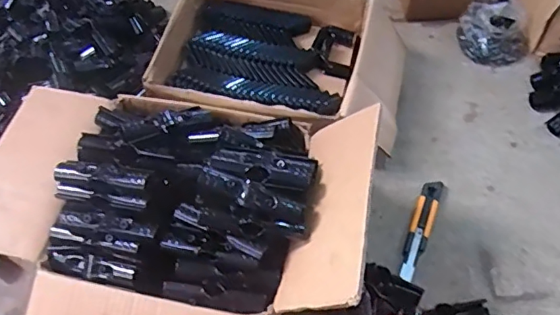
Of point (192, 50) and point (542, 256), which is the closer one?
point (542, 256)

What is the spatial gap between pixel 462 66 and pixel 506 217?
0.317m

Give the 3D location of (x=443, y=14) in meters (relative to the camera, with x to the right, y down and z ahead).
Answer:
(0.330, -0.290, 1.057)

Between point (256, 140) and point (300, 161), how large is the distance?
0.228 feet

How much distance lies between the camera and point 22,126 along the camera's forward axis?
774 millimetres

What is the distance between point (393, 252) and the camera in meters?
0.813

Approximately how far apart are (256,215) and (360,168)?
0.137m

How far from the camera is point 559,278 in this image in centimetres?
78.4

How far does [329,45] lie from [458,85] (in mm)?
256

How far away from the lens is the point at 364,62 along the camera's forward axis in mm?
835

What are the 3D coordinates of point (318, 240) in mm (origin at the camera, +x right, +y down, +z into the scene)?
(46, 100, 623)

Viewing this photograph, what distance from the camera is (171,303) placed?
0.656 m

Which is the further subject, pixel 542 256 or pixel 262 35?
pixel 262 35

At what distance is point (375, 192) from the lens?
857 mm

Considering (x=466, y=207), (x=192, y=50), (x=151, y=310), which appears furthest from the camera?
(x=192, y=50)

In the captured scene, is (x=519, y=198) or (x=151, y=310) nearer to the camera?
(x=151, y=310)

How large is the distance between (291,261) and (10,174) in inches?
16.47

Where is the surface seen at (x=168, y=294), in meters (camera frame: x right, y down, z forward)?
(-0.140, 0.173, 0.657)

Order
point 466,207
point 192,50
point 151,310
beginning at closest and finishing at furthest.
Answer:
1. point 151,310
2. point 466,207
3. point 192,50

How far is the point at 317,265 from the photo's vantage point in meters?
0.611

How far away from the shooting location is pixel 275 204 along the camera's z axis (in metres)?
0.632

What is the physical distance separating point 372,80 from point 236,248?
1.196 ft

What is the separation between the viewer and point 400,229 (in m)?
0.829
